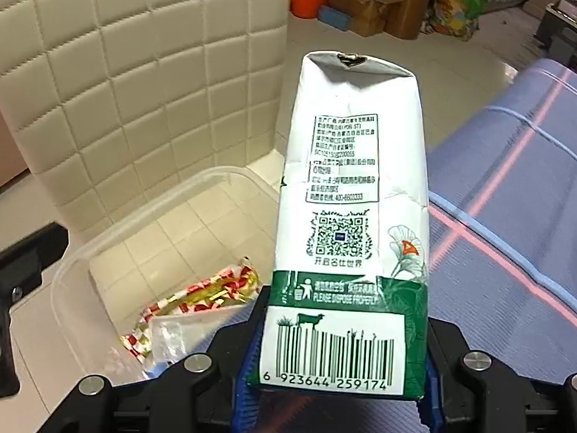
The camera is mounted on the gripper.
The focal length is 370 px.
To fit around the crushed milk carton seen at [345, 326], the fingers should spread 3.8 centimeters.
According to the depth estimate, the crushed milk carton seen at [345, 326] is 8.0 centimeters from the camera.
